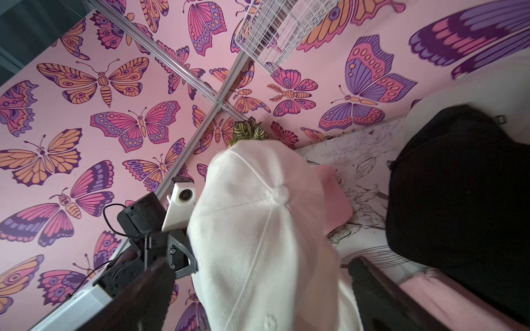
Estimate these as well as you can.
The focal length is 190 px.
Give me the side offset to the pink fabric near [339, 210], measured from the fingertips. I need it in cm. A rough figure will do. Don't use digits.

eighteen centimetres right

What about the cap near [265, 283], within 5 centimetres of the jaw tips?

yes

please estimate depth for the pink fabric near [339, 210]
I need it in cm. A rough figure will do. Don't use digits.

forty-three centimetres

